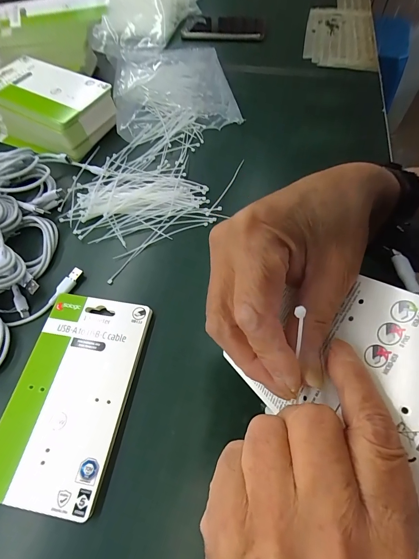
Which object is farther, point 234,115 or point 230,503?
point 234,115

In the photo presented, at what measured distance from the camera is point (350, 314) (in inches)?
6.97

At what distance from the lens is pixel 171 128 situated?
1.542ft

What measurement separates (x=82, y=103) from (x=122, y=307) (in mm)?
293

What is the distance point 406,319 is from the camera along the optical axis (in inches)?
6.05

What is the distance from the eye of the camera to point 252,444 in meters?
0.144

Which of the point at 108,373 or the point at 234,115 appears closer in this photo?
the point at 108,373

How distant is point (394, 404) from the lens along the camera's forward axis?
0.144 m

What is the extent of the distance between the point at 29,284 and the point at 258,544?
313mm

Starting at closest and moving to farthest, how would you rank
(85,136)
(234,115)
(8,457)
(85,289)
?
(8,457) → (85,289) → (85,136) → (234,115)

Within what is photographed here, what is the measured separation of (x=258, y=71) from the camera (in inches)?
20.94

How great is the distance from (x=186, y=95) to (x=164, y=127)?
8.5 centimetres

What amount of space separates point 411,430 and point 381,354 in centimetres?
3.4

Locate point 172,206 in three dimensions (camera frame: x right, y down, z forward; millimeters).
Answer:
(-46, -91, 392)

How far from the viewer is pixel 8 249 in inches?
13.13

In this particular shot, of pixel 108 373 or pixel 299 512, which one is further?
pixel 108 373

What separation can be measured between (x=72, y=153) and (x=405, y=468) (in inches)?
18.76

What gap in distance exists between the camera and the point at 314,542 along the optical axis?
115 mm

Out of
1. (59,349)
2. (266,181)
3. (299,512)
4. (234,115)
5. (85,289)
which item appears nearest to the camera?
(299,512)

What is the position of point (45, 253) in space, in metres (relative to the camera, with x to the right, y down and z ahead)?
(-0.186, -0.030, 0.355)

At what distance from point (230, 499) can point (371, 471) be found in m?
0.059

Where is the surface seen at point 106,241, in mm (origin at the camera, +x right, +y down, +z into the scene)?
(-123, -45, 371)

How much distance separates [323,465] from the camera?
0.125 meters
